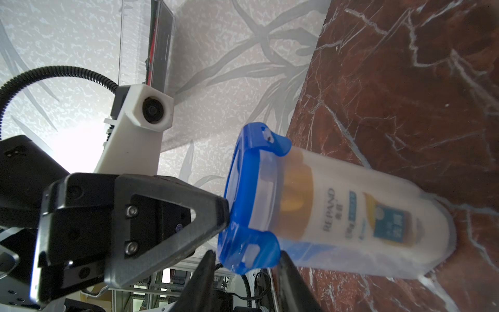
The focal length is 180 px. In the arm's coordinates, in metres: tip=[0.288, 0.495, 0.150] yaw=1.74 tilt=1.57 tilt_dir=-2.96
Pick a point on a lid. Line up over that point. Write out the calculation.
Lid: pixel (248, 247)
Where the gripper would land: (244, 257)
Offset right in the image ≈ 0.009 m
Offset up in the image ≈ -0.002 m
Image right, in the arm's axes = (cos(yaw), sin(yaw)) = (cos(1.74), sin(1.74)) = (-0.168, 0.986)
Image up, in the arm's axes = (-sin(yaw), cos(yaw)) = (-0.986, -0.168)
Move = offset right × image right + offset up × image up = 0.009 × (-0.168, 0.986) + (-0.002) × (-0.986, -0.168) = (0.000, 0.009) m
Target = tip + move = (0.288, 0.495) + (0.000, 0.009) = (0.288, 0.504) m
Length of the move = √(0.000² + 0.009²) = 0.009 m
Lined up to begin with (within 0.02 m)? 0.009 < 0.02, so yes
